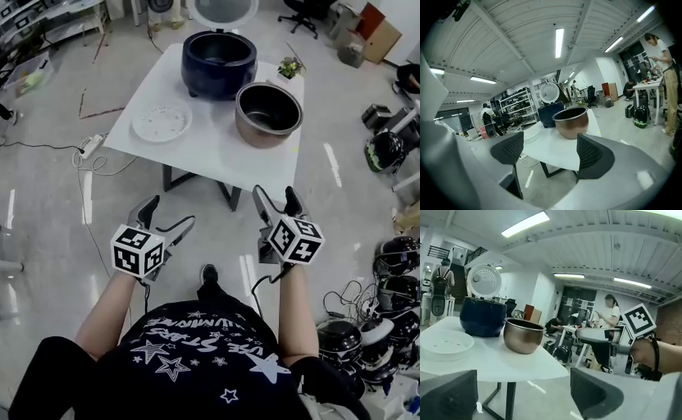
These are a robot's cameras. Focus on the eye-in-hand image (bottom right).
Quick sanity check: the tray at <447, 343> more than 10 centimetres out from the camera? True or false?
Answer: True
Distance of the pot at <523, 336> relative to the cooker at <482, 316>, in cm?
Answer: 24.0 centimetres
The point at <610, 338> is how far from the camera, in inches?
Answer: 8.8 inches
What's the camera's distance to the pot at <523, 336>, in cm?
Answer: 42.1 centimetres
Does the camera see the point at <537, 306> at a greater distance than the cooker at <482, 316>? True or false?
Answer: True
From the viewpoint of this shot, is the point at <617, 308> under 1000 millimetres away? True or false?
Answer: False
